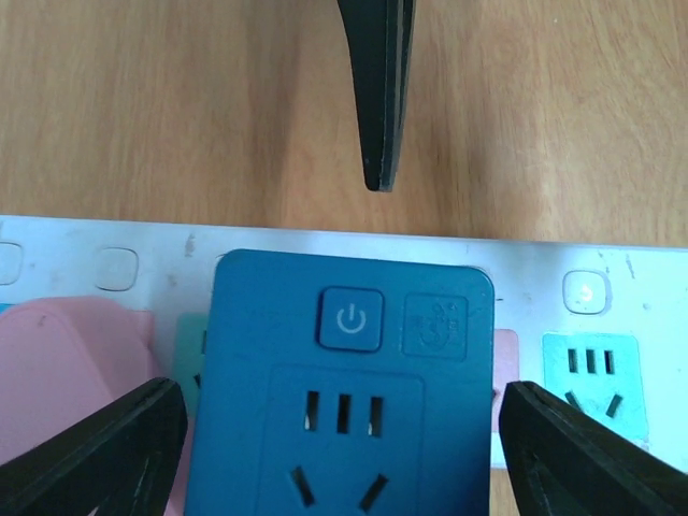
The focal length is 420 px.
If the pink block at (75, 354) were pushed directly away from the centre of the photo, which way would it move in the image, left or right?
A: right B: left
B
Shifting my gaze from the dark blue plug at (347, 389) to the pink block at (75, 354) in this shot, do my eyes move left or right?
A: left B: right
A
